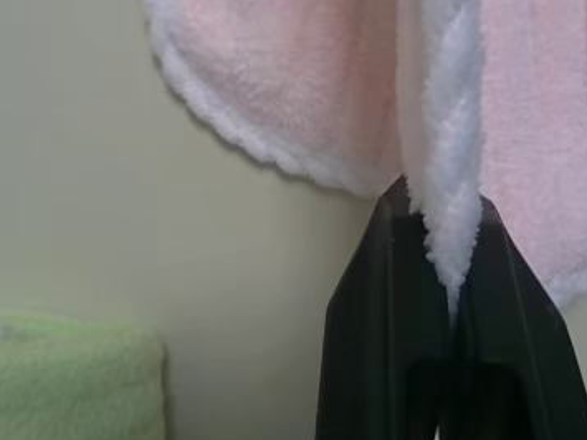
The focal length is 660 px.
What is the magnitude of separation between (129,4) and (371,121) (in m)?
0.059

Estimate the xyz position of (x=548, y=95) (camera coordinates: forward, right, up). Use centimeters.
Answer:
(14.9, 6.1, 3.0)

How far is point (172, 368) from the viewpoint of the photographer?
17.6cm

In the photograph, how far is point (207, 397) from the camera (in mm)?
179

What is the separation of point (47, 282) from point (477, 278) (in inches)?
4.47

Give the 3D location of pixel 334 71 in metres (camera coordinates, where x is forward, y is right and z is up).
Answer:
(0.143, 0.009, 0.033)

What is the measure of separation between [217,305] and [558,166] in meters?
0.091

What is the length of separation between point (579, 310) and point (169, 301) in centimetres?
10.6

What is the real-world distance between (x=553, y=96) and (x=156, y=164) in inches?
3.75

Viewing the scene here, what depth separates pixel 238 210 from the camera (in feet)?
0.526

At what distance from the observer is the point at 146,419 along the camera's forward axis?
0.170m

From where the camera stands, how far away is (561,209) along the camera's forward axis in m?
0.156

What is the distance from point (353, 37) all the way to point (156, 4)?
1.69 inches

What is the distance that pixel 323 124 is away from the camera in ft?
0.483

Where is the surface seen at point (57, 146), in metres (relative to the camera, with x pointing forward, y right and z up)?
(0.154, -0.053, 0.017)

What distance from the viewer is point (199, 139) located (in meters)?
0.154

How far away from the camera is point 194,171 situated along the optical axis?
0.514 ft

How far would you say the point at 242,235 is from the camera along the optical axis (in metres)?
0.163
